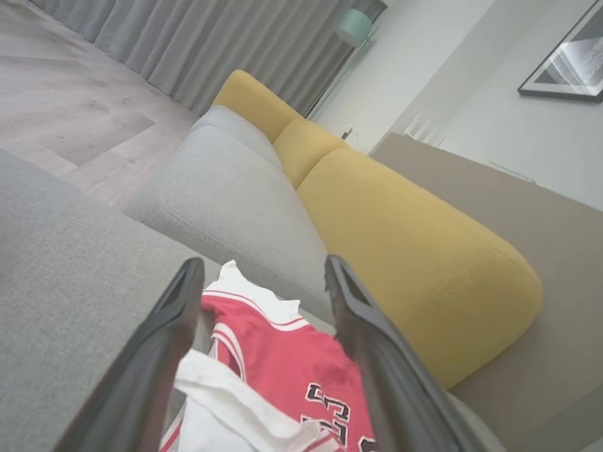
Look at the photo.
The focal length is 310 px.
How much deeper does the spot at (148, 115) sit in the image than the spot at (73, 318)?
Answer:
Approximately 1.97 metres.
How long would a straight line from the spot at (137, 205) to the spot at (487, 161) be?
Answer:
Approximately 1.59 metres.
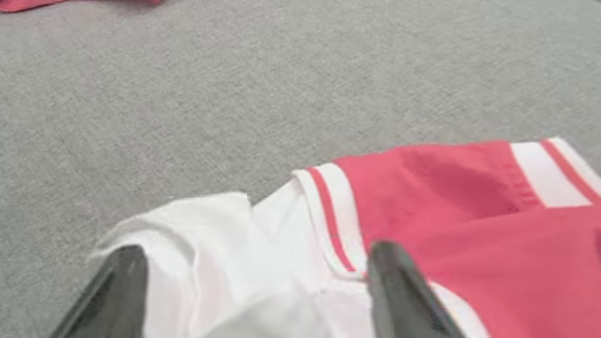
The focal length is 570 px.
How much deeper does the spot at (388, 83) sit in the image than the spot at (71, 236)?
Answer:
Approximately 0.07 metres.
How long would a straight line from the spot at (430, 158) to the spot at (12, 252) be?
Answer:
Approximately 0.16 metres.
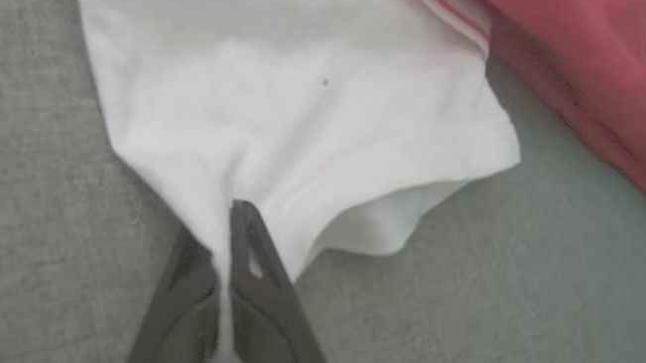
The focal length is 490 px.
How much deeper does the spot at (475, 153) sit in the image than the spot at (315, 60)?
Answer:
Approximately 0.02 metres.
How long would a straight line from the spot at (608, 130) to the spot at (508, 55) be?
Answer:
Approximately 0.06 metres.
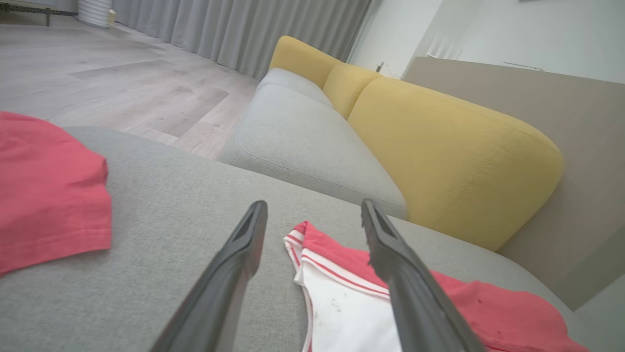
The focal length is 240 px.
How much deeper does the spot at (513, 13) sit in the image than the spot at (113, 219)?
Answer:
Approximately 1.08 metres.
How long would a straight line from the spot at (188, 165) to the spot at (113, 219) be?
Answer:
Approximately 0.15 metres.
